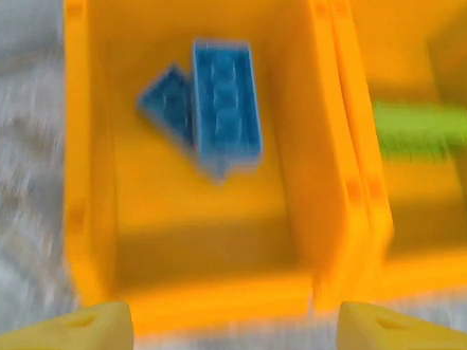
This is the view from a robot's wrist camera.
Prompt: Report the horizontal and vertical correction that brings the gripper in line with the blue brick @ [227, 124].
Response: Left: 0.004 meters / up: 0.002 meters

